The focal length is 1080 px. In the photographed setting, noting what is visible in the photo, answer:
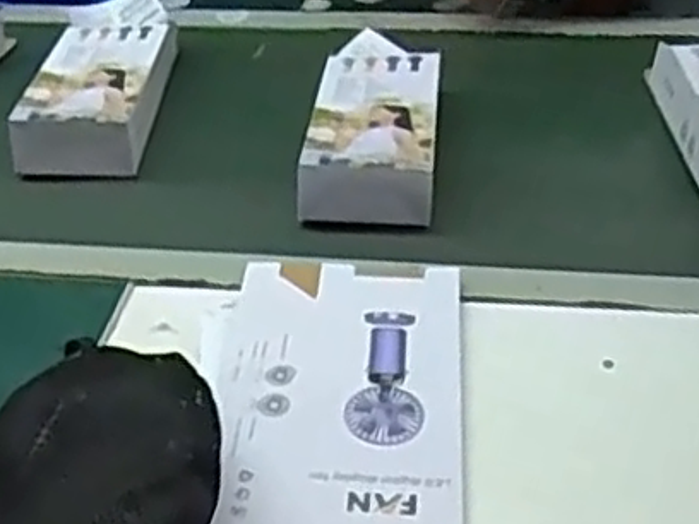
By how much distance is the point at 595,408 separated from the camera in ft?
2.035

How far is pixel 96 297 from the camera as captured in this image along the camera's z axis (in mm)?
738

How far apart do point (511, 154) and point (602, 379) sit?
0.810 ft

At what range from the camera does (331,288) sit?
2.306 feet

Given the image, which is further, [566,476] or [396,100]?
[396,100]

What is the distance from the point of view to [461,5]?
43.44 inches

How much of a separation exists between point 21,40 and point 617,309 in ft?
2.197

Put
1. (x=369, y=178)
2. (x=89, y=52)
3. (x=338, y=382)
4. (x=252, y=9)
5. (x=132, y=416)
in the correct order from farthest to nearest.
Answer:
(x=252, y=9) → (x=89, y=52) → (x=369, y=178) → (x=338, y=382) → (x=132, y=416)

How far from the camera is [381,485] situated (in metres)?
0.583

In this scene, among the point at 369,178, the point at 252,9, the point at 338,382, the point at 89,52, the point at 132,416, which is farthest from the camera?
the point at 252,9

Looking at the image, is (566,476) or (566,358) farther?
(566,358)

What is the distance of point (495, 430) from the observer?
611mm

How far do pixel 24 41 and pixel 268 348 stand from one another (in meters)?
0.553

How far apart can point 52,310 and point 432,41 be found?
38.9cm

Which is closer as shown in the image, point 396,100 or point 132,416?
point 132,416

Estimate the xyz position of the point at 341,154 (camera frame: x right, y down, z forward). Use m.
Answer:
(-0.005, -0.077, 0.771)

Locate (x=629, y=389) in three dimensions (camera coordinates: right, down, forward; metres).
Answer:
(0.164, 0.075, 0.633)

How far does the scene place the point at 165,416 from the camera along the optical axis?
55.2 cm

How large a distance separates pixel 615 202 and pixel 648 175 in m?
0.038

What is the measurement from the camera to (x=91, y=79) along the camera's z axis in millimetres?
888

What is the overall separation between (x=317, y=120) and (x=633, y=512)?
15.01 inches

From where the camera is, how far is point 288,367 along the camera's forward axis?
0.649m

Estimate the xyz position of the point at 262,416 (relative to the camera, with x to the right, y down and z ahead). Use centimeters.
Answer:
(-5.0, 8.9, 62.0)
